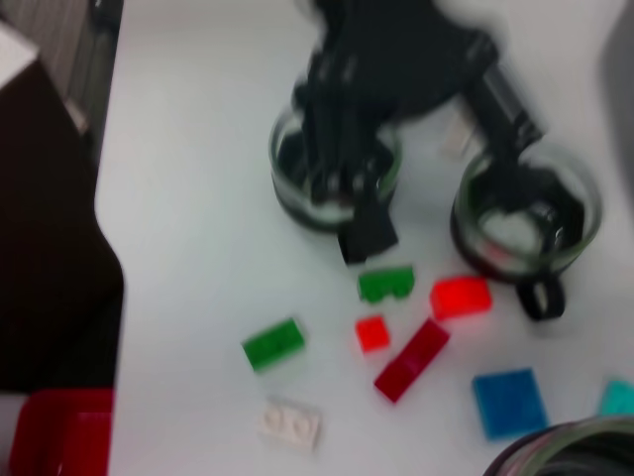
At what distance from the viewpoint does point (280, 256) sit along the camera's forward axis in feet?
1.17

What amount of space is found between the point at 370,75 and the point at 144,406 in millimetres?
204

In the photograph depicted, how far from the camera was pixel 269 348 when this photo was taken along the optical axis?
0.32 meters

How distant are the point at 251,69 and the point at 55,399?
0.54 metres

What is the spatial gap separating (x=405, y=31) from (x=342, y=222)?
4.50 inches

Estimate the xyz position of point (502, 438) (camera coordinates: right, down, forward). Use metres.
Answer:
(0.092, 0.100, 0.308)

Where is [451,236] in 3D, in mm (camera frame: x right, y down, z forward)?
(77, -3, 360)

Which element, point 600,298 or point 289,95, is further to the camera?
point 289,95

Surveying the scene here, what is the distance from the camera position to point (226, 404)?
319 mm

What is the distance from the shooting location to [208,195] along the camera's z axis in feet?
1.22

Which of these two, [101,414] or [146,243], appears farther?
[101,414]

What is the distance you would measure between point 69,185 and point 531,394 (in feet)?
2.36

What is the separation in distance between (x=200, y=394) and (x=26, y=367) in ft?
2.71

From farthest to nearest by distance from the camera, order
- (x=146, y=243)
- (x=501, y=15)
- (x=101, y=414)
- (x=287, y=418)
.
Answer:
1. (x=101, y=414)
2. (x=501, y=15)
3. (x=146, y=243)
4. (x=287, y=418)

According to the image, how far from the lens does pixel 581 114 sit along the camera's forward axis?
39.3 centimetres

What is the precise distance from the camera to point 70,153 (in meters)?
0.81

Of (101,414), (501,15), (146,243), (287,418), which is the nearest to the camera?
(287,418)

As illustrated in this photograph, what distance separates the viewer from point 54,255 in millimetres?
904

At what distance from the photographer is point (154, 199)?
0.37m

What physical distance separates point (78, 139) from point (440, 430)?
2.198 ft

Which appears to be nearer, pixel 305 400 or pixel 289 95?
pixel 305 400

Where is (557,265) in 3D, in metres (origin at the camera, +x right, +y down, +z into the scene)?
(0.121, 0.012, 0.312)

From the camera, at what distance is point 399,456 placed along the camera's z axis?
1.012 feet
